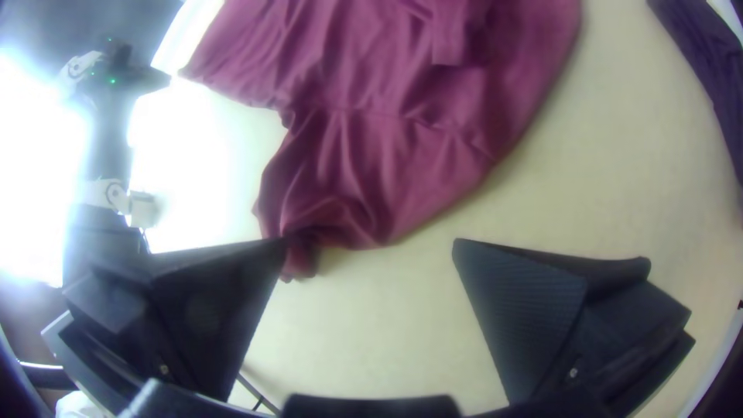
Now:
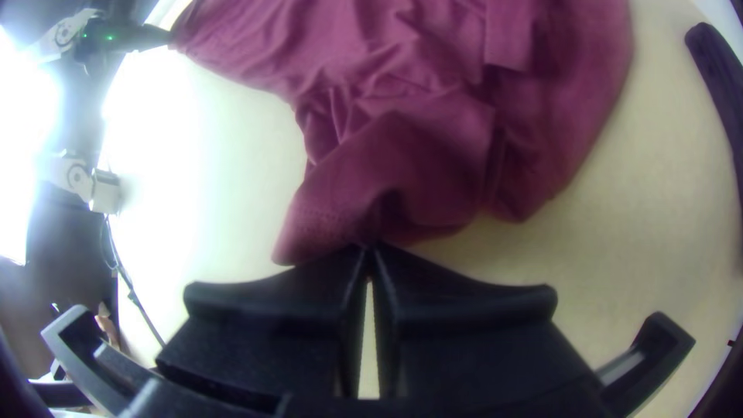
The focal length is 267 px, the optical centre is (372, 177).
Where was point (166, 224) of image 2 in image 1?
[201, 226]
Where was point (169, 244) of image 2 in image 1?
[204, 243]
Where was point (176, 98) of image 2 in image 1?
[199, 121]
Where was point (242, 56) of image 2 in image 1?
[252, 81]
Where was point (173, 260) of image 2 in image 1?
hidden
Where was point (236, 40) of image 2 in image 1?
[245, 68]
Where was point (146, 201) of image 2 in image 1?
[181, 211]
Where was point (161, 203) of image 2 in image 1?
[195, 209]
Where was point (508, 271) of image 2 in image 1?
[468, 227]
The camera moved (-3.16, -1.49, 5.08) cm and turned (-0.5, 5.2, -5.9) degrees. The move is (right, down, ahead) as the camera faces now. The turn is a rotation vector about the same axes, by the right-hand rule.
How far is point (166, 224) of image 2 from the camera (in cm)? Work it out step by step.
Same point in image 1: (201, 226)
Lens distortion: too large to triangulate
Depth by eye ≈ 23.9 cm
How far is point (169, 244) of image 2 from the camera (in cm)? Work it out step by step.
Same point in image 1: (204, 243)
Lens distortion: too large to triangulate
Depth by eye ≈ 23.2 cm
